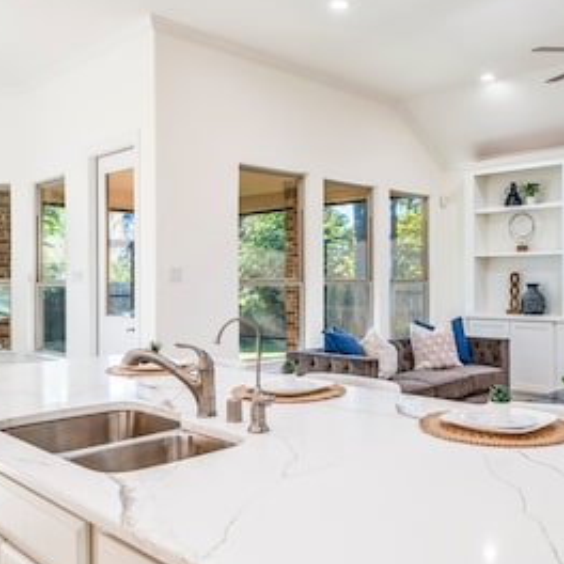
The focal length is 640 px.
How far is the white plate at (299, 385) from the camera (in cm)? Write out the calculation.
Edges: (262, 384), (335, 384)
Real size ≈ 24.5 cm
Size in the image = 335 - 262 = 73 px
Distance = focal length * real size / size in the image = 640 * 24.5 / 73 = 214.8 cm
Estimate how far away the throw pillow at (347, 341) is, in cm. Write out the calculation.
Edges: (323, 342), (364, 348)
Real size ≈ 31.5 cm
Size in the image = sqrt((364 - 323)^2 + (348 - 342)^2) = 41 px
Distance = focal length * real size / size in the image = 640 * 31.5 / 41 = 491.7 cm
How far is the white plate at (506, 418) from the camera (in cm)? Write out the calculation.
Edges: (440, 415), (555, 421)
Real size ≈ 29.4 cm
Size in the image = sqrt((555 - 440)^2 + (421 - 415)^2) = 115 px
Distance = focal length * real size / size in the image = 640 * 29.4 / 115 = 163.6 cm
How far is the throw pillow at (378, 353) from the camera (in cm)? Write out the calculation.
Edges: (369, 329), (394, 376)
Real size ≈ 41.1 cm
Size in the image = sqrt((394 - 369)^2 + (376 - 329)^2) = 53 px
Distance = focal length * real size / size in the image = 640 * 41.1 / 53 = 496.3 cm
